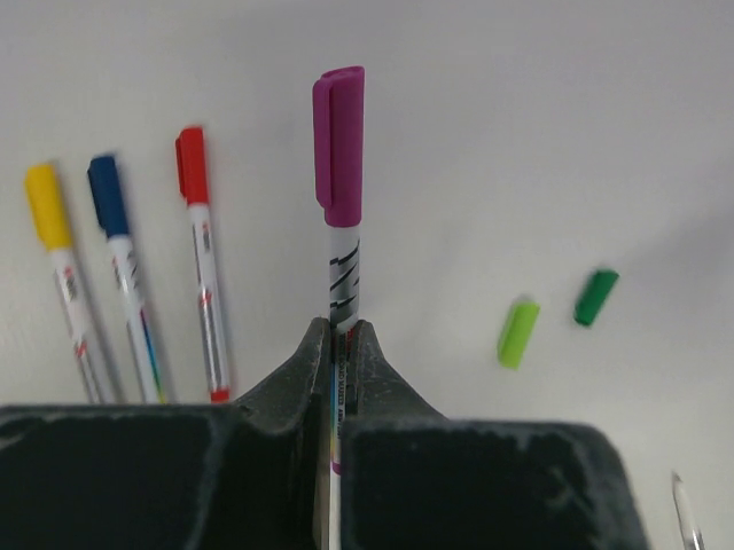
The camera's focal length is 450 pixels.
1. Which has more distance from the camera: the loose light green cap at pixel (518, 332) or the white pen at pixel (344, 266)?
The loose light green cap
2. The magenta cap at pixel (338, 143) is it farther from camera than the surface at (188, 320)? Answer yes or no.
No
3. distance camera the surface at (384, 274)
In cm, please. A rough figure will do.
Around 26 centimetres
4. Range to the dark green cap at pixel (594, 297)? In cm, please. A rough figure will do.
Around 29 centimetres
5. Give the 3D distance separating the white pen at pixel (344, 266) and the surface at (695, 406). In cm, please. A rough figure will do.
Around 30 centimetres
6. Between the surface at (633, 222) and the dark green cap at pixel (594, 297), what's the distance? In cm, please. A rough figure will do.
Around 7 centimetres
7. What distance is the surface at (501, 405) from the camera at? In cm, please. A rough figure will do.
Around 26 centimetres
